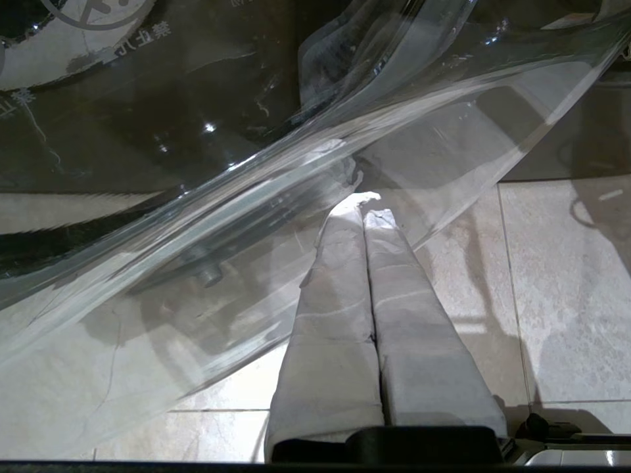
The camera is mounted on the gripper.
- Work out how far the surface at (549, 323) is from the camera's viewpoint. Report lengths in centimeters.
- around 70.7 centimeters
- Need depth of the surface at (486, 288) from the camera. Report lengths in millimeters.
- around 725 millimeters
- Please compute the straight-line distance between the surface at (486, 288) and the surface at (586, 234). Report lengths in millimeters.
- around 220 millimeters
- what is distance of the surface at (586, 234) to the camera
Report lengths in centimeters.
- around 75.8 centimeters
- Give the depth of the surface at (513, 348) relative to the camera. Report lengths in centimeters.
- around 69.3 centimeters
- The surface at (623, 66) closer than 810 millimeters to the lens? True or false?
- true
